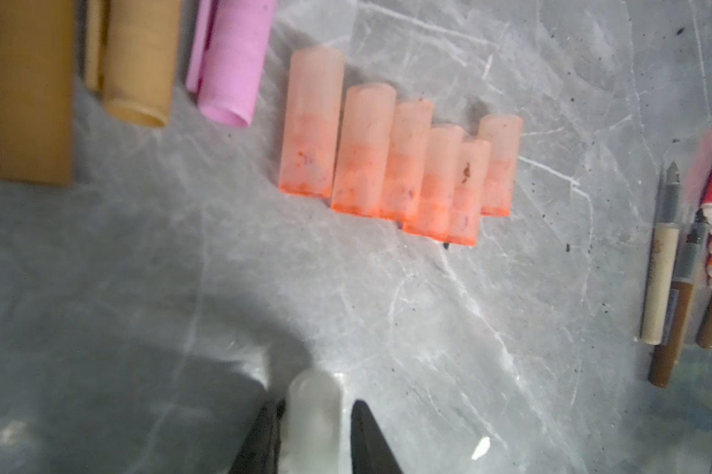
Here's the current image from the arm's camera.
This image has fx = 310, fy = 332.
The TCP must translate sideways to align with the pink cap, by 0.021 m left.
